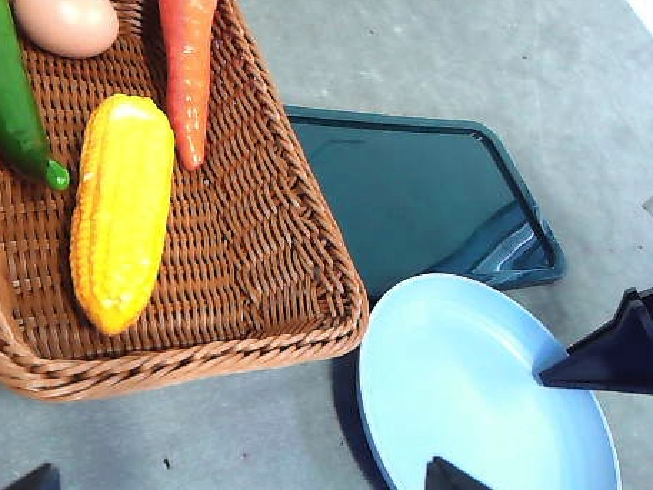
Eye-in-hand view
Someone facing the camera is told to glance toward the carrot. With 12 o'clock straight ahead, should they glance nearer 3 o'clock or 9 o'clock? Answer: 3 o'clock
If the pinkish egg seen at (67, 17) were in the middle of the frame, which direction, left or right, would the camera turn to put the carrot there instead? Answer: Right
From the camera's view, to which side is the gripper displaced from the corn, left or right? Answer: Right
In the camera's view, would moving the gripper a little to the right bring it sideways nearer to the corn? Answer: No
